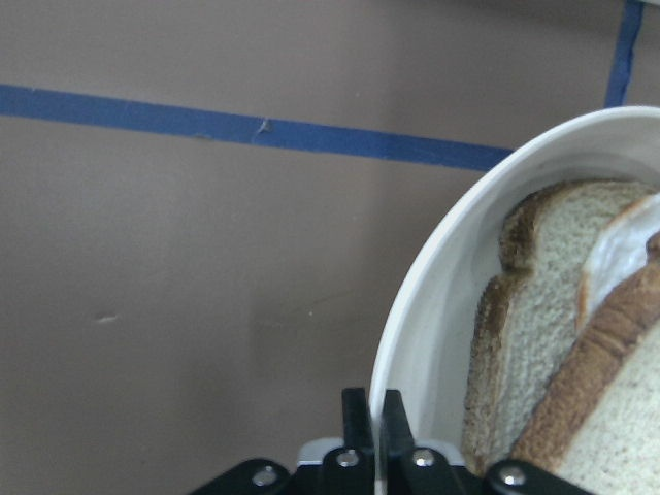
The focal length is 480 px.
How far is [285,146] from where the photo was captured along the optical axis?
0.17 metres

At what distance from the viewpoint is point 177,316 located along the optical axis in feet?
0.59

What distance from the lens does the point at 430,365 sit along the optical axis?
0.638ft

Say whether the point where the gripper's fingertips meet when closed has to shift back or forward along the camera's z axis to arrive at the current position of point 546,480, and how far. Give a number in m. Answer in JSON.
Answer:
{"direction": "back", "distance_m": 0.057}

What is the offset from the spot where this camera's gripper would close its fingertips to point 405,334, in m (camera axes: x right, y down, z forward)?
(0.016, -0.024, 0.025)

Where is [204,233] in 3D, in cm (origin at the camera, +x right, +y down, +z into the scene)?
(-4.7, -0.6, 17.6)

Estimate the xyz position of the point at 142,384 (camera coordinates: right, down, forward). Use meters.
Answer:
(-0.072, 0.051, 0.182)

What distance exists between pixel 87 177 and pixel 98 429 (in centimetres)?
9.5

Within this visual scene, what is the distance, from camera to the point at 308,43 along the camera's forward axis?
170mm

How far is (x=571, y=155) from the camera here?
0.19m

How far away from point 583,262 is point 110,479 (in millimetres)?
199

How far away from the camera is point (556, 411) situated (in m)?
0.17

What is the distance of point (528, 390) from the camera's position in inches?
6.92

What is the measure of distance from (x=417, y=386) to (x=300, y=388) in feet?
0.15

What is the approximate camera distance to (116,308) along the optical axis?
0.575ft

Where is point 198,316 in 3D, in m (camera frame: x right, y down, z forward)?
(-0.051, 0.025, 0.181)

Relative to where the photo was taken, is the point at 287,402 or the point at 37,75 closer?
the point at 37,75

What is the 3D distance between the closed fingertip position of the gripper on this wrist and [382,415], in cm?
2.2

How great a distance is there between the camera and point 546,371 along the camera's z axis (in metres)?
0.18

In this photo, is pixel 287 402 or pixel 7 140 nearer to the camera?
pixel 7 140

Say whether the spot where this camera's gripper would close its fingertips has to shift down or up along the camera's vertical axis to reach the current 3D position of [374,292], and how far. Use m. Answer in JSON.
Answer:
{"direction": "up", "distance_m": 0.040}

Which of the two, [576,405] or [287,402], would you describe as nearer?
[576,405]

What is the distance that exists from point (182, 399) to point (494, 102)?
168 mm

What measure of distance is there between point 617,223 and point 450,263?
62 mm

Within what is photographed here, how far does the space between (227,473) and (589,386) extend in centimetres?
13.1
